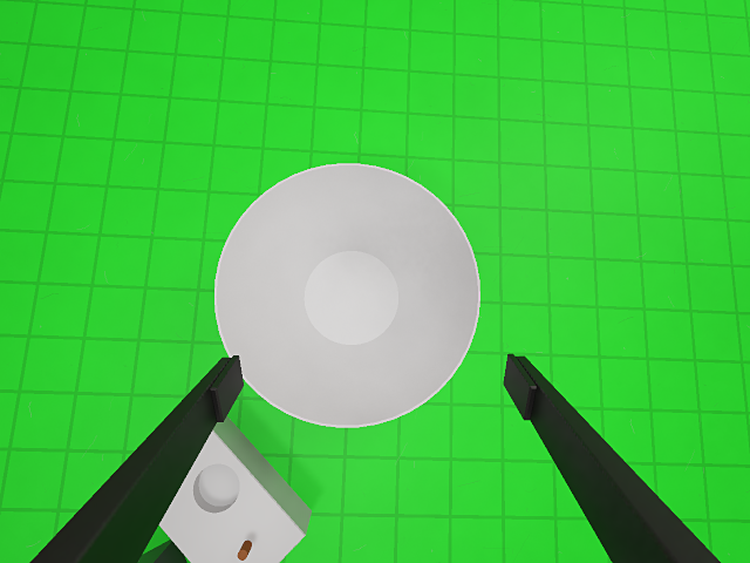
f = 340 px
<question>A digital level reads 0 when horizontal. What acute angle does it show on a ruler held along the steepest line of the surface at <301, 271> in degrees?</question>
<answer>51</answer>
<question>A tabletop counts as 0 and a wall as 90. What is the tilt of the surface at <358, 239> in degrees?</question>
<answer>51</answer>
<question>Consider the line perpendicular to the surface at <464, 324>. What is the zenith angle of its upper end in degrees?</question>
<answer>59</answer>
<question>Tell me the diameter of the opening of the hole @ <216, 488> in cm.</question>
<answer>2.3</answer>
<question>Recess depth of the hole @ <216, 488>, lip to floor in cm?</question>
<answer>0.6</answer>
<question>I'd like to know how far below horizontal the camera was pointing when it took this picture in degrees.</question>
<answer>82</answer>
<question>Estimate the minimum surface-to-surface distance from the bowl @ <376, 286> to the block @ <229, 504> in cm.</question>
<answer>4.6</answer>
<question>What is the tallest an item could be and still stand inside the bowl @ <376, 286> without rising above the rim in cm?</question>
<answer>4.6</answer>
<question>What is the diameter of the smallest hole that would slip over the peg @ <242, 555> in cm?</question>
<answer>0.5</answer>
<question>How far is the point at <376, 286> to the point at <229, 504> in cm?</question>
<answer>14.0</answer>
